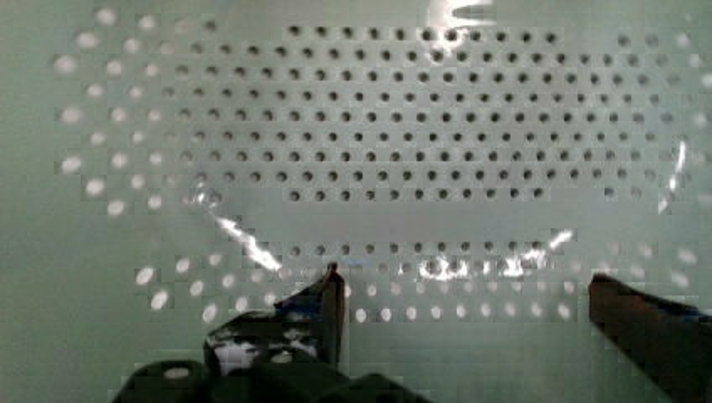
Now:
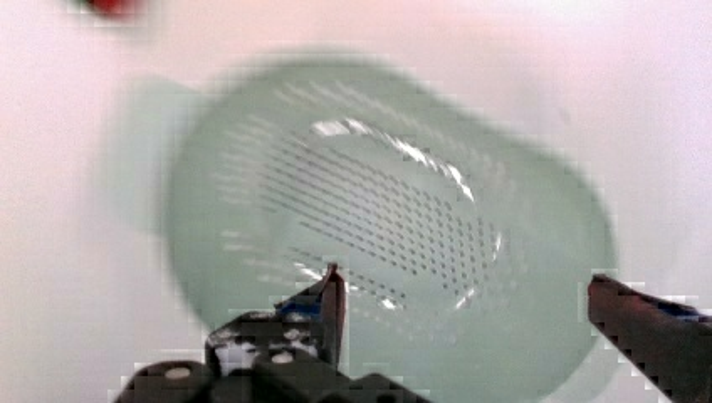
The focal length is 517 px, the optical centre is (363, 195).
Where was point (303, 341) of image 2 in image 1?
on the gripper
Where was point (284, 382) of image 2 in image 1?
on the gripper
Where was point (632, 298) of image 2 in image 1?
on the gripper
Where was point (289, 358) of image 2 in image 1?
on the gripper
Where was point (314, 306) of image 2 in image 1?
on the gripper
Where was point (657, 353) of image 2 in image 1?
on the gripper
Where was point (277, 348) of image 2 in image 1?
on the gripper
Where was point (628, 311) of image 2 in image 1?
on the gripper
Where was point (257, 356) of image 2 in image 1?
on the gripper
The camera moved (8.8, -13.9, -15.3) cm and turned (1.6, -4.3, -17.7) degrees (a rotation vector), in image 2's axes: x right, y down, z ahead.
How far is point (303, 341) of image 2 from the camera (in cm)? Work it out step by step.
Match in image 1: it moves with the camera, so can't triangulate
Estimated depth ≈ 11.0 cm
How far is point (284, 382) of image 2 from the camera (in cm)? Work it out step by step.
Match in image 1: it moves with the camera, so can't triangulate
Estimated depth ≈ 9.4 cm
